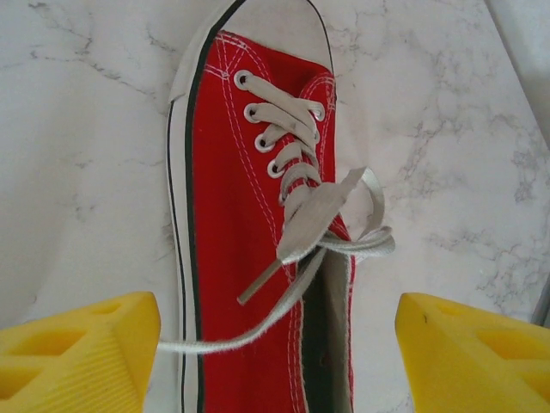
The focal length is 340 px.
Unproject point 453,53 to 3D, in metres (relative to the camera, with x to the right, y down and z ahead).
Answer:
(0.205, -0.172, 0.380)

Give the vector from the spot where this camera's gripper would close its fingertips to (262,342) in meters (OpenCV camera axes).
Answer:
(-0.005, 0.022, 0.030)

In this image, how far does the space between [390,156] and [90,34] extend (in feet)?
0.716

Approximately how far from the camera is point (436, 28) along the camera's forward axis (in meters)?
0.370

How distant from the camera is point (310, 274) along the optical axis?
0.118 m

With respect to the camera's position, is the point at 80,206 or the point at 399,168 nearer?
the point at 80,206

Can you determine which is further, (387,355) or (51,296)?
(387,355)

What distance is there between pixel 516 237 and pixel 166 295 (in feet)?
1.274

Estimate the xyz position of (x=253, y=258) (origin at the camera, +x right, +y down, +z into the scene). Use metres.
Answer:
(-0.008, 0.022, 0.136)

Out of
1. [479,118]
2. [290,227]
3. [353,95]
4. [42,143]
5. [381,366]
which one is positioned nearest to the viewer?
[290,227]

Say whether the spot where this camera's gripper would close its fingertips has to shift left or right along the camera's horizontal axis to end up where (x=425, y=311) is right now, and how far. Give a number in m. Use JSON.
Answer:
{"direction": "right", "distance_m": 0.035}

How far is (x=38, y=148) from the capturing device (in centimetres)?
13.8

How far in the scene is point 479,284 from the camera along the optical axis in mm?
307

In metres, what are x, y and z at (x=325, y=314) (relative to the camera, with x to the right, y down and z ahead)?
(0.020, 0.042, 0.128)

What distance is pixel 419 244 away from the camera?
0.884 ft

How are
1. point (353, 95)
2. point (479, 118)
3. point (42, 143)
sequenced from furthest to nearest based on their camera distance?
1. point (479, 118)
2. point (353, 95)
3. point (42, 143)

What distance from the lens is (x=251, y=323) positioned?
0.415 feet

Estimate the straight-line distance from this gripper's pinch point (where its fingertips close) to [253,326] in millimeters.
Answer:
36

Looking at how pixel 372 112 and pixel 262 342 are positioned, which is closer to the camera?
pixel 262 342

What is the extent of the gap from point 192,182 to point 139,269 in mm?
46

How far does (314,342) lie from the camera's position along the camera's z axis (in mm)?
126

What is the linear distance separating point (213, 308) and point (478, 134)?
36.8cm

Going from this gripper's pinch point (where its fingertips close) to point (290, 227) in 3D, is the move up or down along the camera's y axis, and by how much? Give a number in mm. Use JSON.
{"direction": "up", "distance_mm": 22}

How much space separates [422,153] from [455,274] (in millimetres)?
110

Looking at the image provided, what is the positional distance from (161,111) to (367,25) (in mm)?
216

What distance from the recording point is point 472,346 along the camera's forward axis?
0.065 metres

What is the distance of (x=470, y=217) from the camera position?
0.323 meters
